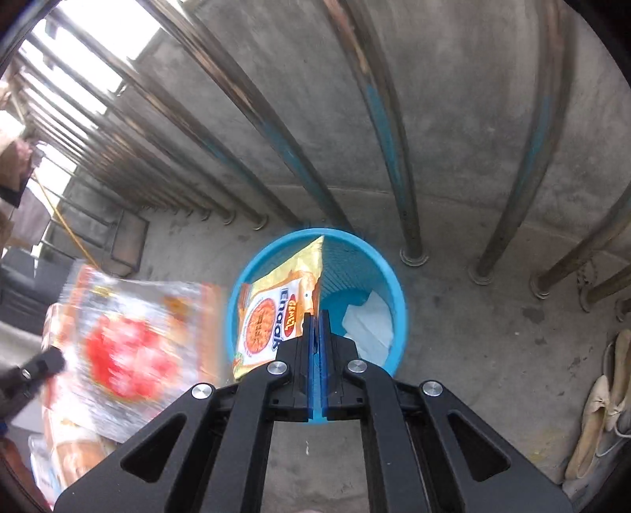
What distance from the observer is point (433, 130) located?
317 millimetres

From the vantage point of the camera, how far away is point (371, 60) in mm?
145

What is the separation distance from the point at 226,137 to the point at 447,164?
511 mm

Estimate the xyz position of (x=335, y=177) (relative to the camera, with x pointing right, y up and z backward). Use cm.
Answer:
(5.1, 19.9, -55.9)

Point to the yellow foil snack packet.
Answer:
(276,312)

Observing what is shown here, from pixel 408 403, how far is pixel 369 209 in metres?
0.523

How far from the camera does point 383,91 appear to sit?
169 mm

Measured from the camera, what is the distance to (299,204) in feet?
2.161

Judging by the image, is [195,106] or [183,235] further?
[183,235]

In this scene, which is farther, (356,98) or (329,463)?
(329,463)

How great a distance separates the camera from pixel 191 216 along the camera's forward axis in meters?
0.912

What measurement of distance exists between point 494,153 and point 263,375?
1.452 feet

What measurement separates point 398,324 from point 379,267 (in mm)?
66

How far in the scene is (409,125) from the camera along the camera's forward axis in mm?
331

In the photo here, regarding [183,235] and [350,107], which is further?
[183,235]

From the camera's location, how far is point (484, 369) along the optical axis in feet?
1.078

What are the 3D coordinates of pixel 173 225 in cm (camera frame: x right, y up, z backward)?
(-63.4, 15.5, -96.3)

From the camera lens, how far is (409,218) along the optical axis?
1.105 ft
